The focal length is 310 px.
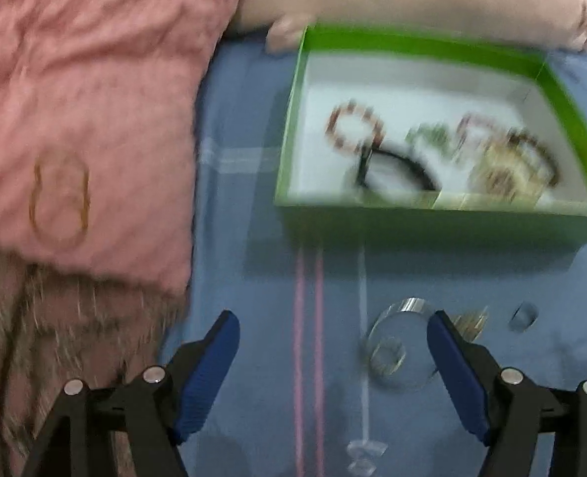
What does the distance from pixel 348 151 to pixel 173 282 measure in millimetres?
183

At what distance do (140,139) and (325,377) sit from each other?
0.214 meters

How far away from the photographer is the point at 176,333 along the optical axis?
0.695 feet

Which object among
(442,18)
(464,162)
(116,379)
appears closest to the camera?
(116,379)

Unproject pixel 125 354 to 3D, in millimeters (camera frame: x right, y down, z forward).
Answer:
(-122, 82, 184)

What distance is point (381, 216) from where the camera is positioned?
0.565 ft

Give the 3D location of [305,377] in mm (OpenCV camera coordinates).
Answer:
(6, 94, 192)

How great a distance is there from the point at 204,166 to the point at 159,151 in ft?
0.182

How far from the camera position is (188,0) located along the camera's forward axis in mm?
242

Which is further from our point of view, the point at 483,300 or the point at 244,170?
the point at 244,170

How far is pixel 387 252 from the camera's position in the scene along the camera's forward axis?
0.221 m

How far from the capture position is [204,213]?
24.2 cm

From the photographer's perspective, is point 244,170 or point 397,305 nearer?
point 397,305

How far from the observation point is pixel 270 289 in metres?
0.221

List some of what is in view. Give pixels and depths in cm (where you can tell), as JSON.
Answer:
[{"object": "clear bangle", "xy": [399, 346]}, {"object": "small ring", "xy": [524, 316]}, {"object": "brown fringed cloth", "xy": [34, 316]}, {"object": "pink blanket", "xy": [74, 83]}, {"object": "green box", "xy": [451, 220], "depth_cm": 16.9}]

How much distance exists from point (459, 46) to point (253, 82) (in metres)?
0.233

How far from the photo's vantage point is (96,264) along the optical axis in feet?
0.533

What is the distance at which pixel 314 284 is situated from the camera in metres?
0.219
